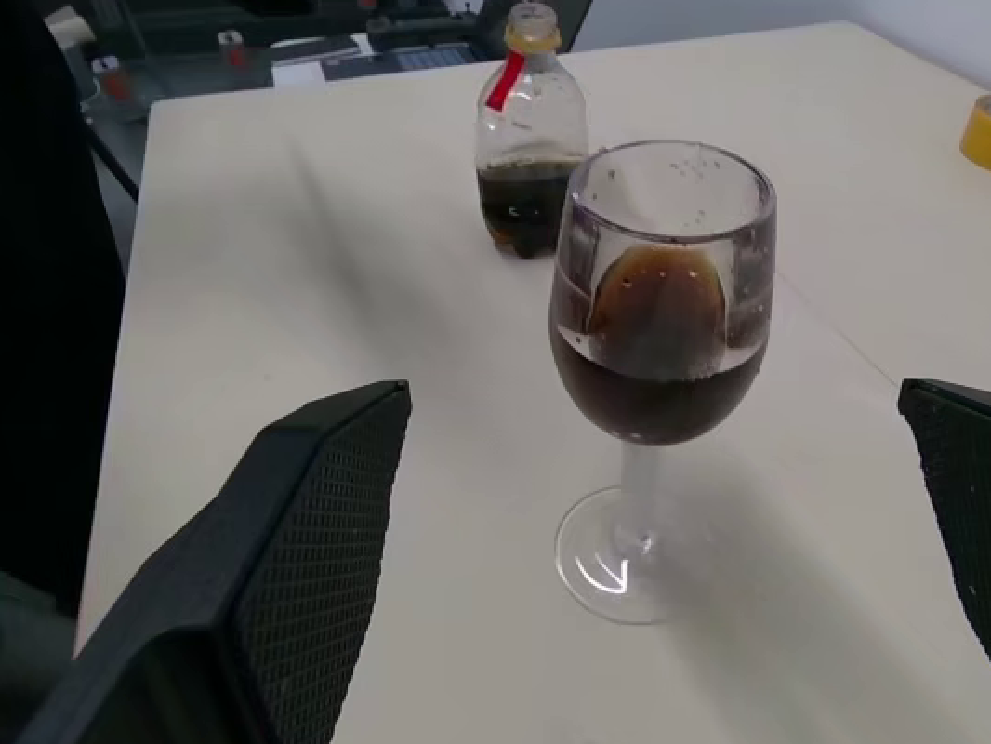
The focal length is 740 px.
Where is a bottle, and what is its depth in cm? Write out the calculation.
Location: (530, 119)
Endpoints: (531, 4), (531, 255)
Apparent size = 255 - 4 = 251 px
Real size ≈ 15.3 cm
Distance from the camera = focal length × real size / apparent size = 740 × 15.3 / 251 = 45.1 cm
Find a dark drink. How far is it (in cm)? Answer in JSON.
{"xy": [523, 194], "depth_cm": 45.2}
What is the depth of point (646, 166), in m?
0.23
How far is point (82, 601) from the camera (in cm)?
29.4
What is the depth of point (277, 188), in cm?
55.9
